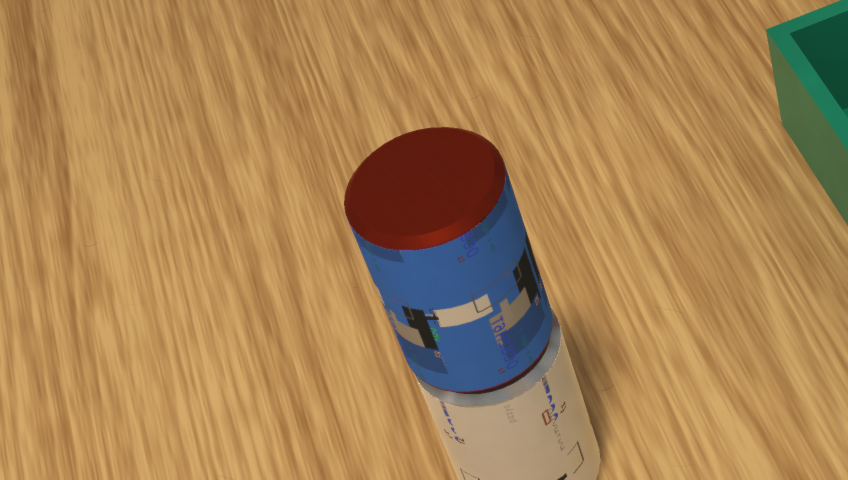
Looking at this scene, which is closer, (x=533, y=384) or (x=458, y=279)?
(x=458, y=279)

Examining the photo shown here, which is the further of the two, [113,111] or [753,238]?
[113,111]

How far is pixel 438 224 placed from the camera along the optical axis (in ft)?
2.728

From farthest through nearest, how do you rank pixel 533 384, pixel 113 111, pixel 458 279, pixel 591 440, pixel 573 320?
pixel 113 111 → pixel 573 320 → pixel 591 440 → pixel 533 384 → pixel 458 279

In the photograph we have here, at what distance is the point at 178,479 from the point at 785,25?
42.0cm

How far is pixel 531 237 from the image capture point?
111.8 cm

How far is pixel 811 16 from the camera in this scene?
3.520ft

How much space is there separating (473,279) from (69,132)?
51.9 cm

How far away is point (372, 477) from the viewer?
40.55 inches

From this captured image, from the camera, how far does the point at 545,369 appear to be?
35.83 inches

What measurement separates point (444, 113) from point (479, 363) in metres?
0.349

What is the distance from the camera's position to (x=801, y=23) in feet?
3.514

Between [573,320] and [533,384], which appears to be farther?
[573,320]

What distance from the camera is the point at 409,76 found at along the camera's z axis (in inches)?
48.86

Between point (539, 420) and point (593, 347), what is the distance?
136 mm

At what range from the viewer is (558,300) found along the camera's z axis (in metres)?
1.080

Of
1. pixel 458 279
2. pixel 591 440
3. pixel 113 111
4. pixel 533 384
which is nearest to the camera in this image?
pixel 458 279

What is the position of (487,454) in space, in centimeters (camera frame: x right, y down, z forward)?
(3.1, 10.4, 93.5)

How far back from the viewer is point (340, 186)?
118.8cm

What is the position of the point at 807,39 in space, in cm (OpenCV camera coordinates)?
(21.4, -11.2, 107.5)

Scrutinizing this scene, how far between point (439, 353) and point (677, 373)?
191 mm

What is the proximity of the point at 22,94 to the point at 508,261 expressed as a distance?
579 mm

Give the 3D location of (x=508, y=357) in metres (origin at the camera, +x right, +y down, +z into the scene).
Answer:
(0.039, 0.054, 0.891)
